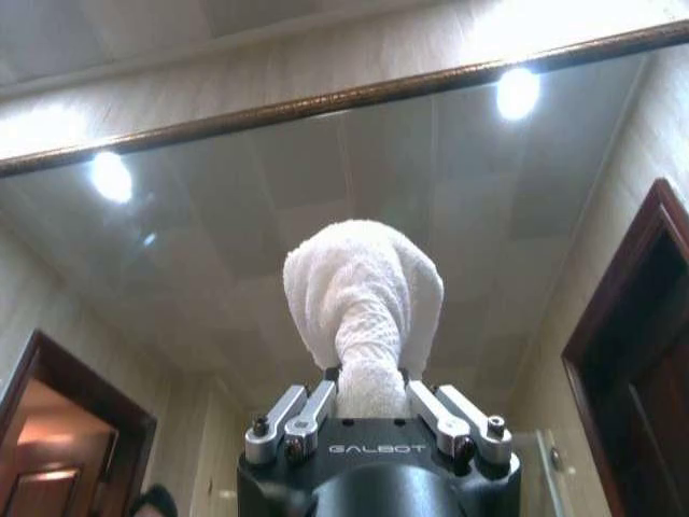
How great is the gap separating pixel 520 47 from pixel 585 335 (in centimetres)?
105.1

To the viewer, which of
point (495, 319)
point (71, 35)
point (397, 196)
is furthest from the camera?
point (495, 319)

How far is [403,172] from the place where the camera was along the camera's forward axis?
1.166 metres

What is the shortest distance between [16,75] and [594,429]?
2.094m

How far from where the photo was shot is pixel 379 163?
114.1 cm

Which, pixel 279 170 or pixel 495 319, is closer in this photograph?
pixel 279 170

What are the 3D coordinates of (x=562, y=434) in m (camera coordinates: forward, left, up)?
(1.663, -1.044, -0.622)

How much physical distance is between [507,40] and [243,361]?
177.9cm

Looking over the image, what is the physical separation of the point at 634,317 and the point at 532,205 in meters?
0.433

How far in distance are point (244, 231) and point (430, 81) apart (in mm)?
889

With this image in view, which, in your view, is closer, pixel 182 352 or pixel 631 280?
pixel 631 280

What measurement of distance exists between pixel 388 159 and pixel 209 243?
0.750m

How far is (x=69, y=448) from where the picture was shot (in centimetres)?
195.2

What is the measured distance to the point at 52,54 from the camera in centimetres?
91.4

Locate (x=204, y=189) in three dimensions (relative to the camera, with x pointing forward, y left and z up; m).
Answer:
(1.210, 0.491, 0.190)

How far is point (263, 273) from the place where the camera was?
1505mm

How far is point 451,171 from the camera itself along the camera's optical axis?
3.811ft

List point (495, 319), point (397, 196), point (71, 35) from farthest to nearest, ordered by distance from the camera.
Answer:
1. point (495, 319)
2. point (397, 196)
3. point (71, 35)

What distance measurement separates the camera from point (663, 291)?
107.3 centimetres

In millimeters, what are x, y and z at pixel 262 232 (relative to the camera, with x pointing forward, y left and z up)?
(1344, 321, 87)

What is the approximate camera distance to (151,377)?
2.031 meters

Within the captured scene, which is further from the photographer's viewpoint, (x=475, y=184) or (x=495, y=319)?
(x=495, y=319)

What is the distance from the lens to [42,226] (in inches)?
52.59
